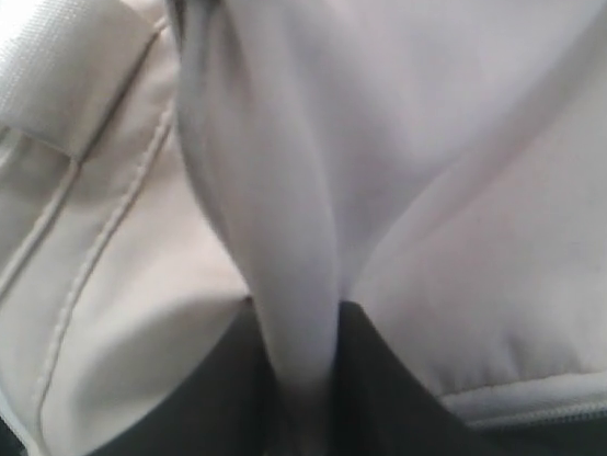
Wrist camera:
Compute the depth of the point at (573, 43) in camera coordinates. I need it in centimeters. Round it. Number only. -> 17
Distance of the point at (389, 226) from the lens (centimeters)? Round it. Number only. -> 16
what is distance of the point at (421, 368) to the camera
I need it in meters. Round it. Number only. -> 0.14
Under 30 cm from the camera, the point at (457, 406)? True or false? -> True
